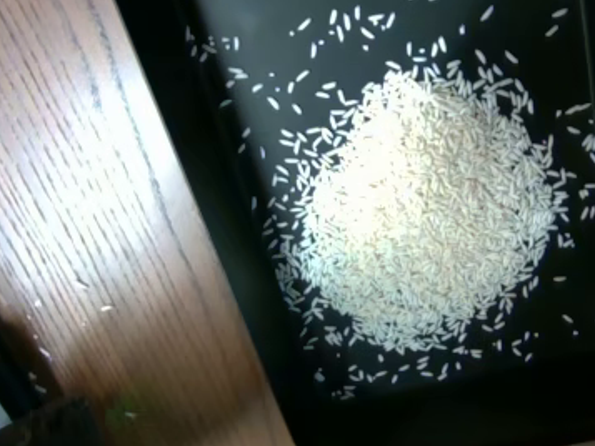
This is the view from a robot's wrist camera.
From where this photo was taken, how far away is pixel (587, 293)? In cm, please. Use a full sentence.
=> The camera depth at pixel (587, 293) is 26.6 cm.
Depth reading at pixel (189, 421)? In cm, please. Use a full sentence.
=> From the viewpoint of this photo, pixel (189, 421) is 33.1 cm away.
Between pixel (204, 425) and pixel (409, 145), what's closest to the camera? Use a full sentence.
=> Out of pixel (204, 425) and pixel (409, 145), closest to the camera is pixel (409, 145).
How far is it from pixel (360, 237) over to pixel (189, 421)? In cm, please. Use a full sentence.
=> Going straight from pixel (360, 237) to pixel (189, 421) covers 16.1 cm.
